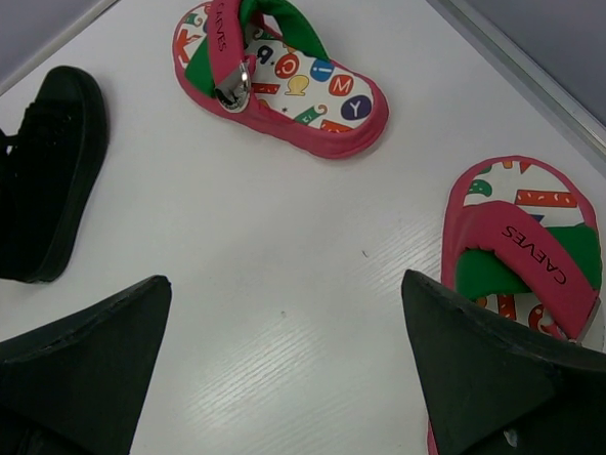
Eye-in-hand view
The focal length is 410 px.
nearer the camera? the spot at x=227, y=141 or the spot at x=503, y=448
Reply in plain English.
For the spot at x=227, y=141 versus the spot at x=503, y=448, closer to the camera is the spot at x=503, y=448.
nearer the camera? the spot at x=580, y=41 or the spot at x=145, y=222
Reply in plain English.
For the spot at x=580, y=41 versus the spot at x=145, y=222, closer to the camera is the spot at x=580, y=41.
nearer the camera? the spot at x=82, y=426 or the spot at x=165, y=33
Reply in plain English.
For the spot at x=82, y=426 versus the spot at x=165, y=33, closer to the camera is the spot at x=82, y=426.
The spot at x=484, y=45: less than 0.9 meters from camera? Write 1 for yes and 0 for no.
1
